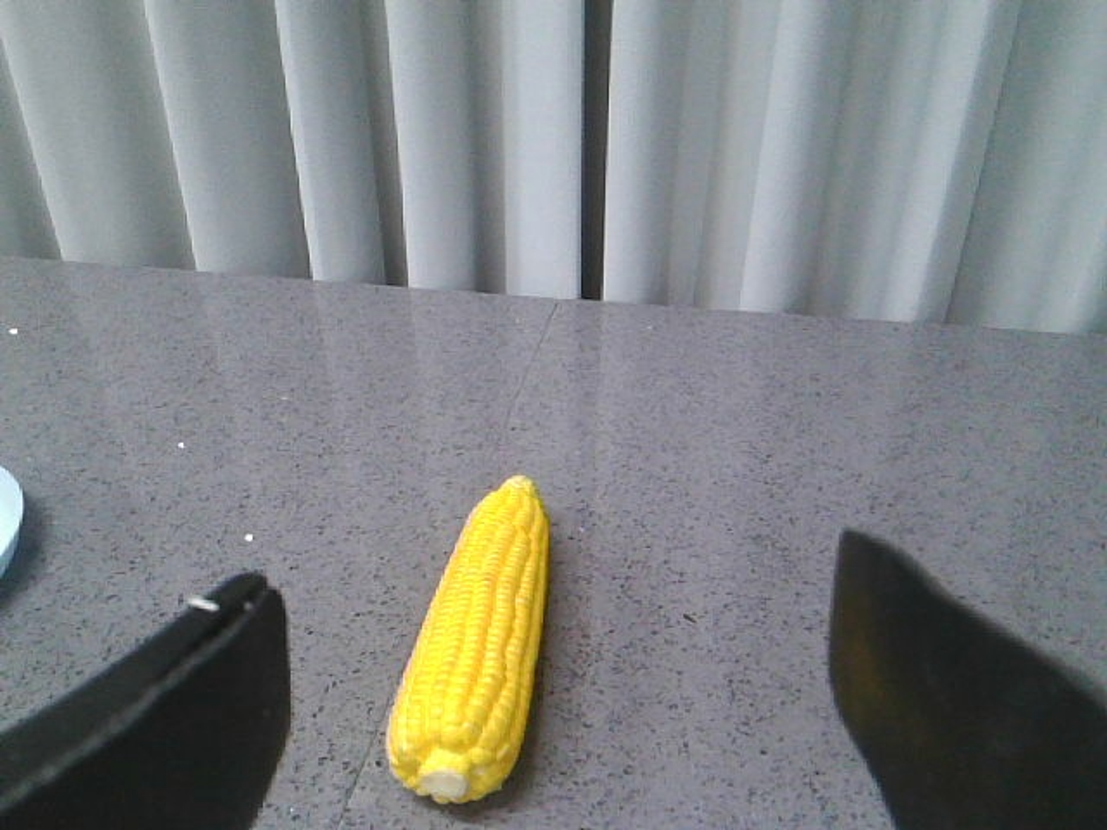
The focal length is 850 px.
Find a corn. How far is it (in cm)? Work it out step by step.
Location: (476, 642)
Opposite edges: (423, 625), (540, 654)
Size in the image = sqrt((540 - 423)^2 + (654 - 625)^2) = 121 px
True size ≈ 4.9 cm
Distance = focal length * true size / size in the image = 850 * 4.9 / 121 = 34.4 cm
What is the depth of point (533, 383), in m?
0.601
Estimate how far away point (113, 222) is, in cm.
79.4
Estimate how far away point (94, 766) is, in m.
0.072
